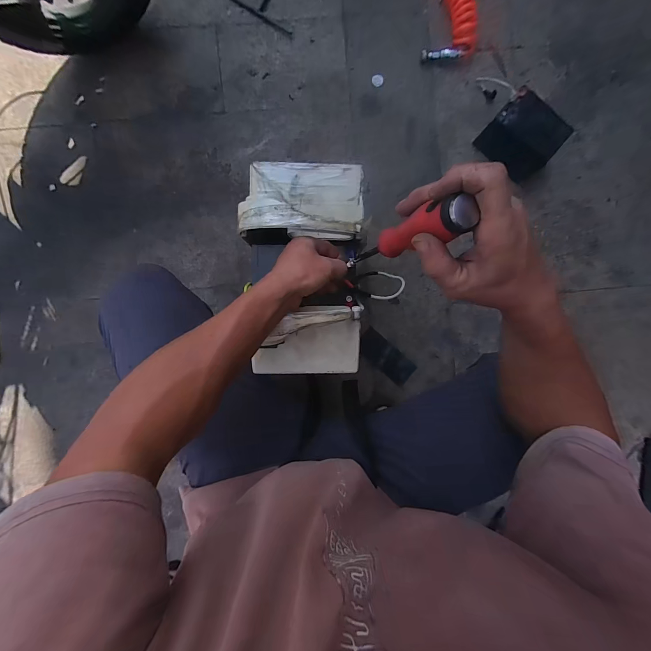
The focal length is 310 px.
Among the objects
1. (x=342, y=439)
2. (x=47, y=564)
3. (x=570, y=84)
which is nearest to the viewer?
(x=47, y=564)

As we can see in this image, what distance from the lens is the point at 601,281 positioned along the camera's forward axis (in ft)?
2.420

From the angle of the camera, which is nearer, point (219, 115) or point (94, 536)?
point (94, 536)

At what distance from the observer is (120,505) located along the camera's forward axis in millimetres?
196

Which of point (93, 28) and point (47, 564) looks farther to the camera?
point (93, 28)

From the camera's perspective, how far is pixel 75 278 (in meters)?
0.733

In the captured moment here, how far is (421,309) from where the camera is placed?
2.463 feet

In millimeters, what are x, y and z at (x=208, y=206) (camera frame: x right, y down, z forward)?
(-276, -282, 738)

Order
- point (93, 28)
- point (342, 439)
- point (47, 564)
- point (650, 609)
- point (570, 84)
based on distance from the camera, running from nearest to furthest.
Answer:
point (47, 564) < point (650, 609) < point (342, 439) < point (93, 28) < point (570, 84)

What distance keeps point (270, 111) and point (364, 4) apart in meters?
0.327

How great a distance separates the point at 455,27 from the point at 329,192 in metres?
0.624

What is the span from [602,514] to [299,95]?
883mm

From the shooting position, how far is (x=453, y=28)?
27.67 inches

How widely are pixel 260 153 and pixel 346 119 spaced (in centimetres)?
21.7

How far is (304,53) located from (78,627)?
38.15 inches

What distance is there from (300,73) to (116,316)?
2.269 feet

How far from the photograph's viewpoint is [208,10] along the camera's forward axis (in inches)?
28.21

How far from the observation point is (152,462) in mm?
238

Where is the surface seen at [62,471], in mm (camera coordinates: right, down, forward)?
(-186, 103, 222)

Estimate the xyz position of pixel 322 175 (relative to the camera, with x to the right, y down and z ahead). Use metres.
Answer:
(-0.005, -0.204, 0.426)

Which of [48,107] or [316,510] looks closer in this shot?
[316,510]

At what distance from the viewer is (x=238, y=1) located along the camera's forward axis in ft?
2.350

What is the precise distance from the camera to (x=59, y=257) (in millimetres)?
724
